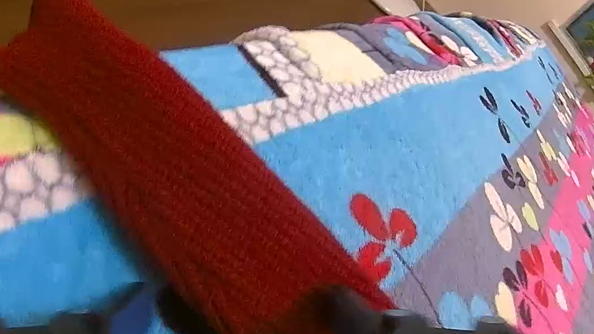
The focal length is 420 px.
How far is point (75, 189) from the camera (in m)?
0.164
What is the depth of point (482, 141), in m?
0.384
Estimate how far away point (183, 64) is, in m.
0.229
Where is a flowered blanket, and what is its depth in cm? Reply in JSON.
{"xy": [438, 141], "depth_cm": 32.7}
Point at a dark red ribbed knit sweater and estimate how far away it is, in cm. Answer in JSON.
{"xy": [236, 244], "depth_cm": 15.2}
